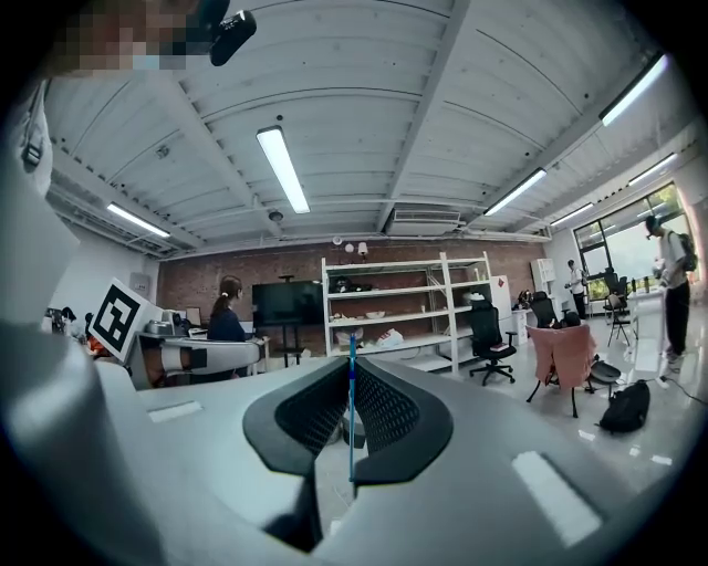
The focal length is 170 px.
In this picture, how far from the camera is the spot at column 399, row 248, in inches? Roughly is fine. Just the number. 130
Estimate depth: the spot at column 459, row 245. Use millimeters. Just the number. 3378
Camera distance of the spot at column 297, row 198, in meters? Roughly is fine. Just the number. 1.79
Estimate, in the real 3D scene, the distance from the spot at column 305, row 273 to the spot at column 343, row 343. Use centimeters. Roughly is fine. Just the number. 153
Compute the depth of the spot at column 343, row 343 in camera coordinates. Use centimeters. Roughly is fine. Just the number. 221
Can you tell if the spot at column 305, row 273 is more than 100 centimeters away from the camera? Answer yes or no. Yes
